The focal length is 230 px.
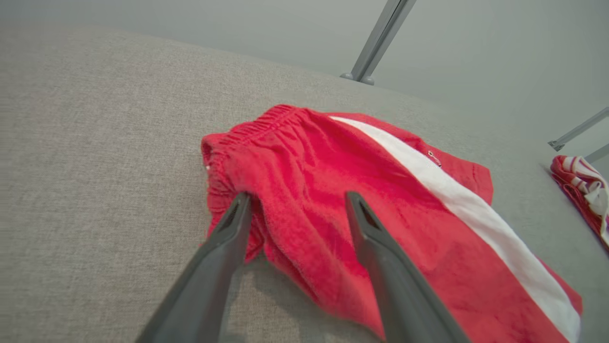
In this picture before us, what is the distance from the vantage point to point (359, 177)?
0.16 m

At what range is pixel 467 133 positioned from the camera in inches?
14.47

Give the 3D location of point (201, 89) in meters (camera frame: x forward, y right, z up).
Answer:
(0.235, -0.105, 0.079)

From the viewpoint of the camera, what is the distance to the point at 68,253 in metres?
0.12

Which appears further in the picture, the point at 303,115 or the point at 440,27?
the point at 440,27

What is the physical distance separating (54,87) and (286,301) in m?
0.25

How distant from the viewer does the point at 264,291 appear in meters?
0.14

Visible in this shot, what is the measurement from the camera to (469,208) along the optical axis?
6.38 inches

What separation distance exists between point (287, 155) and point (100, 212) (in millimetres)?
119

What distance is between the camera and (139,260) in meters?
0.13

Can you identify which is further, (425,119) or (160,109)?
(425,119)

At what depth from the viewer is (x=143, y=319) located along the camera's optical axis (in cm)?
11.7

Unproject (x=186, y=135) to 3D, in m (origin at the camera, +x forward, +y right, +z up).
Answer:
(0.191, -0.097, 0.026)

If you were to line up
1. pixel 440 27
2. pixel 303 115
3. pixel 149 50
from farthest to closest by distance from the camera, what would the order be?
pixel 440 27
pixel 149 50
pixel 303 115

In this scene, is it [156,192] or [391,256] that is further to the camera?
[156,192]

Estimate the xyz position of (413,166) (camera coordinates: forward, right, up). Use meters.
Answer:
(0.157, 0.072, 0.001)

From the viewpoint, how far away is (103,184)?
0.486 ft

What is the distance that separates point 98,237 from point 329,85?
292 mm

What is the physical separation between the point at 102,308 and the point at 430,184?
20.1 cm

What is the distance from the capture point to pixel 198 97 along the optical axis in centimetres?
22.5

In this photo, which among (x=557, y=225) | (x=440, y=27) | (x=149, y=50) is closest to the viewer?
(x=149, y=50)

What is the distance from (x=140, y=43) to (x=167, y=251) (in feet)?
0.85

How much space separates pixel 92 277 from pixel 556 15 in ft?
3.30
